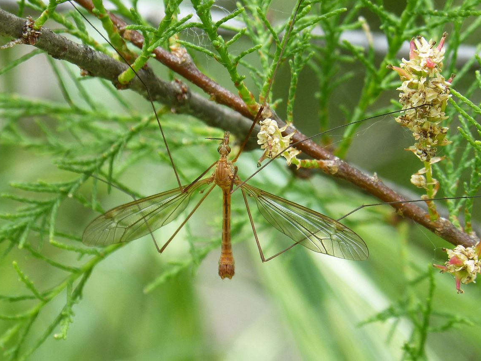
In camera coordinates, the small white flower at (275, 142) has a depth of 8 cm.
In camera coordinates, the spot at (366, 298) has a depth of 14 cm.
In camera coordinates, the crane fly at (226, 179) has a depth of 10 cm.
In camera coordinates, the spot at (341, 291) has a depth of 14 cm.
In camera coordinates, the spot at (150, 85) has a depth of 9 cm.
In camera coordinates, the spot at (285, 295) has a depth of 14 cm.
